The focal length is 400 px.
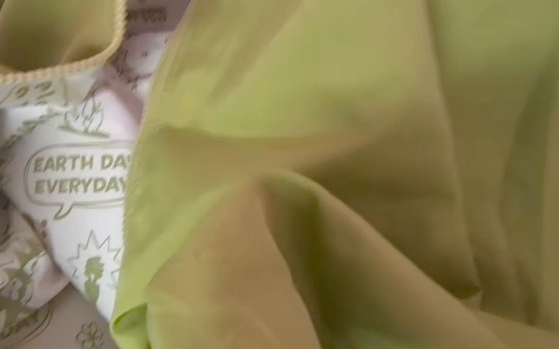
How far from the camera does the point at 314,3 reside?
0.599 ft

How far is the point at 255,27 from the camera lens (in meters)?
0.199

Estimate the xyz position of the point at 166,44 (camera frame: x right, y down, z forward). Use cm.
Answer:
(-6.5, -6.9, 22.0)

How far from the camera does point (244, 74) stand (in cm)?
19.0

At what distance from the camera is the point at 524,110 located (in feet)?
0.603

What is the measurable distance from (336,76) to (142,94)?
10.9cm

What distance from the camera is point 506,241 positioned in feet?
0.587

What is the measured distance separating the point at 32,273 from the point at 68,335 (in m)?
0.037

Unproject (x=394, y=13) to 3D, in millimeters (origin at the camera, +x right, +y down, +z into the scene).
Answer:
(44, -61, 176)

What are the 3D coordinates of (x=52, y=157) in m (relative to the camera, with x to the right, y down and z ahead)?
(-0.118, -0.009, 0.188)

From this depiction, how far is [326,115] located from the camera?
17.5 cm

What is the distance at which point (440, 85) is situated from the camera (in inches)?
7.23

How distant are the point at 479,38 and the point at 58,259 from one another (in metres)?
0.215

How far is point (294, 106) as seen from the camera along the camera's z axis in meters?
0.178

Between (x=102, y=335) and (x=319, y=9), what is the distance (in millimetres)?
186

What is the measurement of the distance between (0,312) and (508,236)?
0.230 metres

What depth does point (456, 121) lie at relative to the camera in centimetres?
18.5
